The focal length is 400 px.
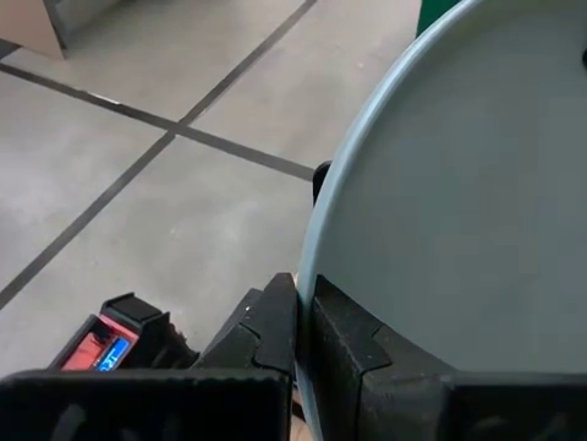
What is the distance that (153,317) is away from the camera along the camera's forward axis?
3.089ft

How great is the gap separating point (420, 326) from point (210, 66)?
2435 millimetres

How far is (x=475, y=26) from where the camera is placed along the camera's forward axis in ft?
0.362

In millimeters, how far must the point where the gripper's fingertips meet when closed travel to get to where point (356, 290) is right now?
17

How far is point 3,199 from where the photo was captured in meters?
1.798

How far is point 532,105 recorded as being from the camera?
12.9 cm

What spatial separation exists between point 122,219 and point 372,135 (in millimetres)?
1713

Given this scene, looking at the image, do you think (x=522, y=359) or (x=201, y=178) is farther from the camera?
(x=201, y=178)

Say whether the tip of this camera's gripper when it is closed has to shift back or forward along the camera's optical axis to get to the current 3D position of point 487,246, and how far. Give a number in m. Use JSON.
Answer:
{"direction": "forward", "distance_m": 0.029}

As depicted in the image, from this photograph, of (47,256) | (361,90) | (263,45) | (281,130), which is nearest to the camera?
(47,256)

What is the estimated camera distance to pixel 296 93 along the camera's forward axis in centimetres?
207.5

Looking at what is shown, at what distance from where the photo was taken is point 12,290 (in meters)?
1.476

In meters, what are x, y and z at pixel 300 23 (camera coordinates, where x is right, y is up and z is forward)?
(0.039, 1.243, 2.517)

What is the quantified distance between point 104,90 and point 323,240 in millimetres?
2573

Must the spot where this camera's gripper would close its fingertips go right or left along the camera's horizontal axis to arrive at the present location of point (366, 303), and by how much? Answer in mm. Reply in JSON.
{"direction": "right", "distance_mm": 19}

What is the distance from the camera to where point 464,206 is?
0.132 metres

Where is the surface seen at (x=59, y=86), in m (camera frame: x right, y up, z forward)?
(-1.456, 0.833, 2.358)

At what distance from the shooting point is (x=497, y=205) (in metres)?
0.137

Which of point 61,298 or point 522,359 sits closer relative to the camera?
point 522,359

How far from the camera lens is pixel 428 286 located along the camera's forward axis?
0.130 meters

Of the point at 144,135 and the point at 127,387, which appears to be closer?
the point at 127,387

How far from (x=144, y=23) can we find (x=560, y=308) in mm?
3169

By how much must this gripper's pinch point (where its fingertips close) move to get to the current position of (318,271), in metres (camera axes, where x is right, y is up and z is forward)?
(0.004, 0.006, 0.001)

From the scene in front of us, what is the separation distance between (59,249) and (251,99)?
1177mm

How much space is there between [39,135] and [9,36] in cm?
121.6

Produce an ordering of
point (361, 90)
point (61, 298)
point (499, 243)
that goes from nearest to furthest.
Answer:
point (499, 243), point (61, 298), point (361, 90)

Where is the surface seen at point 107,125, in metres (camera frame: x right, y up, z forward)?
(-1.006, 0.511, 2.067)
